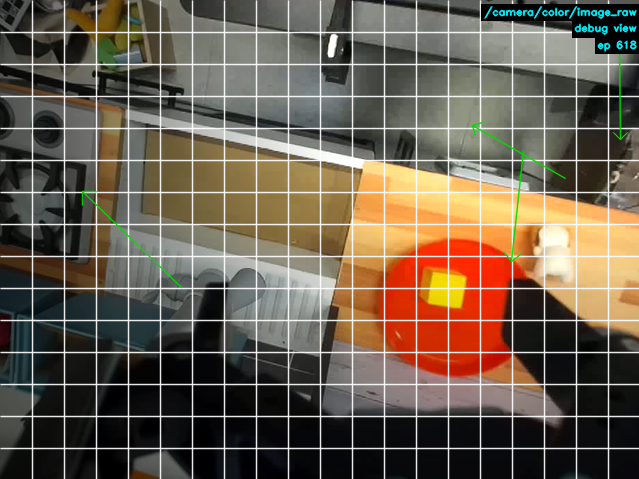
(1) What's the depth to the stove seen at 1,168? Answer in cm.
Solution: 69.3
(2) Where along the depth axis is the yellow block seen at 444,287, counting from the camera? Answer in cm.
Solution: 63.5
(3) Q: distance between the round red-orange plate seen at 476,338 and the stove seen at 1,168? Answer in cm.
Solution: 69.7
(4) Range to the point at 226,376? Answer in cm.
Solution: 9.9
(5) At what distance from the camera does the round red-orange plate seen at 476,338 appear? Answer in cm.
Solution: 67.2
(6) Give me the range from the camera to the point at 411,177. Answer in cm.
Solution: 63.6
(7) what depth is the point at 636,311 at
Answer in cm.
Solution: 64.3
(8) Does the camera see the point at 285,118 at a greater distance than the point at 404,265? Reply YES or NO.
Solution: YES
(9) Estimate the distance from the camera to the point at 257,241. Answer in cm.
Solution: 76.8
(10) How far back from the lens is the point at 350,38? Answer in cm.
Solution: 59.4
